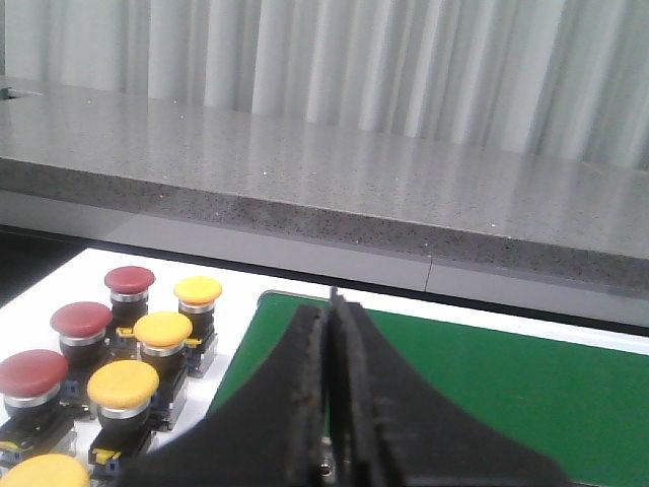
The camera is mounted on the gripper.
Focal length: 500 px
### Which side would I find the green belt at (527,397) on relative to my fingers, left or right?
right

### In the gripper's frame of reference, is the green belt at (527,397) up or down from the jaws' axis, and how much?
down: 0.153 meters

### how much further does the gripper need to advance to be level with the green belt at (527,397)
roughly 0.173 meters

